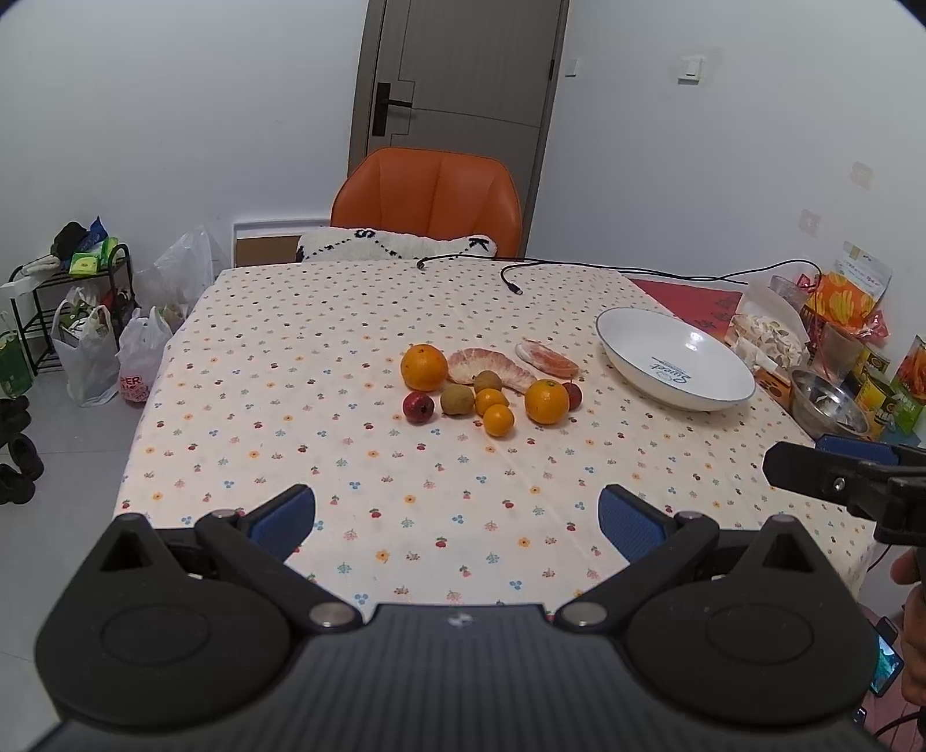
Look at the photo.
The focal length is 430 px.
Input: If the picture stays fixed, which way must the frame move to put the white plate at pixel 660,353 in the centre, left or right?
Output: Right
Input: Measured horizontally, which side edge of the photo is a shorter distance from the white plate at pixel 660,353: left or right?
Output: Right
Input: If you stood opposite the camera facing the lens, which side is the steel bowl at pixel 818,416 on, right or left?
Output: Left
